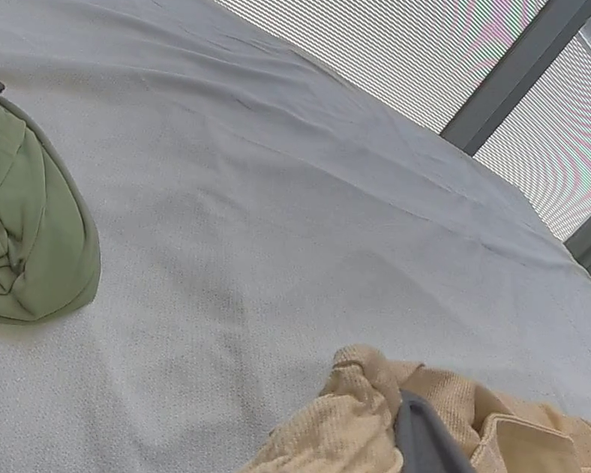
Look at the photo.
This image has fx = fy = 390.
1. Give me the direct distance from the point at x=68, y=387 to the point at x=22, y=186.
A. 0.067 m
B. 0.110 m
B.
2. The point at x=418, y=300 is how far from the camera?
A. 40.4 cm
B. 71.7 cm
A.
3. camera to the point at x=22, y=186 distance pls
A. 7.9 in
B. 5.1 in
A.
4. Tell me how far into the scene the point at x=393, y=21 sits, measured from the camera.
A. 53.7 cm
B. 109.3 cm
B.
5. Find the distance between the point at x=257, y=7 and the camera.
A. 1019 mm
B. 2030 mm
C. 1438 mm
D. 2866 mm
A.
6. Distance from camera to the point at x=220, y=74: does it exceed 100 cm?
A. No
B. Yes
A.
